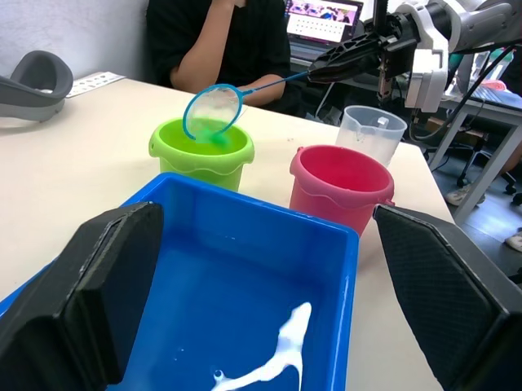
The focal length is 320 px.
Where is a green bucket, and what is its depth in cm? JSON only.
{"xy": [213, 163], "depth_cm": 34.0}
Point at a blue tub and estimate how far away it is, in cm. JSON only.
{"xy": [243, 260], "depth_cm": 30.6}
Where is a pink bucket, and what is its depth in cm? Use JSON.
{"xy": [321, 167], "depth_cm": 38.2}
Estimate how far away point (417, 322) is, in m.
0.075
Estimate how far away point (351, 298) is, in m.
0.213
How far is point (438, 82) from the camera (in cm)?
28.6
